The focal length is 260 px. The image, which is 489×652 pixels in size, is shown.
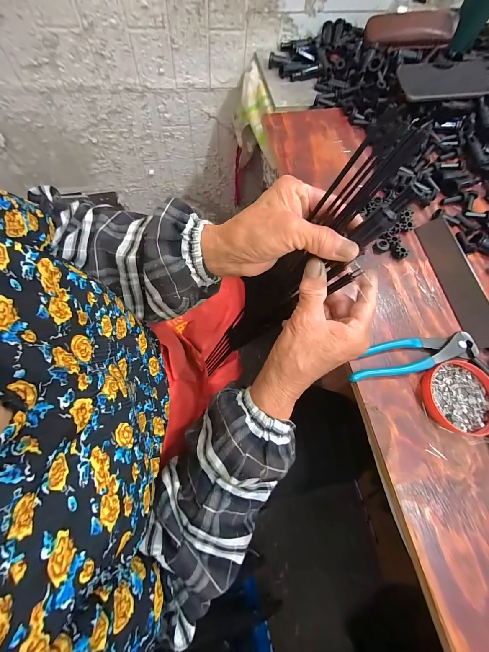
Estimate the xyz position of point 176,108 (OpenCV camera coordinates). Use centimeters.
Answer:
(-17.5, -55.8, 63.4)

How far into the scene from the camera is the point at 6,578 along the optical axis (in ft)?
0.420

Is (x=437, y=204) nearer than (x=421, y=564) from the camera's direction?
No

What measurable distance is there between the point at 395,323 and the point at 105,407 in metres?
0.340

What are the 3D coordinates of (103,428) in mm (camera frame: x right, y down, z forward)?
(-104, 74, 200)

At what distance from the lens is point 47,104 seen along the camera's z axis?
0.571m

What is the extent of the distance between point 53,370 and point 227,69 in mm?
757

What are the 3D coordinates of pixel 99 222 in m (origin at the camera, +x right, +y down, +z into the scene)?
(-0.139, -0.100, 0.245)

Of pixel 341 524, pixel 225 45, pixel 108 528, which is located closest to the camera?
pixel 108 528

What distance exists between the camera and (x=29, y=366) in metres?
0.158

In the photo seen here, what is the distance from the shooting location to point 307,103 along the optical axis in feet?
1.629

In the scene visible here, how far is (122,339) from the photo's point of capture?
9.78 inches

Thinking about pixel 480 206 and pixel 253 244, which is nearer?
pixel 253 244

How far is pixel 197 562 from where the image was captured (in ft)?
0.734

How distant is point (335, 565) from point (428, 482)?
822mm

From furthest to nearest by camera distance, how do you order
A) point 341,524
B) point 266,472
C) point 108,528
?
1. point 341,524
2. point 266,472
3. point 108,528

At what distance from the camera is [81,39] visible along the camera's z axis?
1.585 ft

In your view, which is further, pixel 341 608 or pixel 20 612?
pixel 341 608

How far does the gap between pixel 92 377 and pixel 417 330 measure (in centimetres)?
37.1

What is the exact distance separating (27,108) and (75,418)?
789mm

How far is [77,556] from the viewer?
0.520 feet

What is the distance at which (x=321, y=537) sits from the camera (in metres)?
0.922
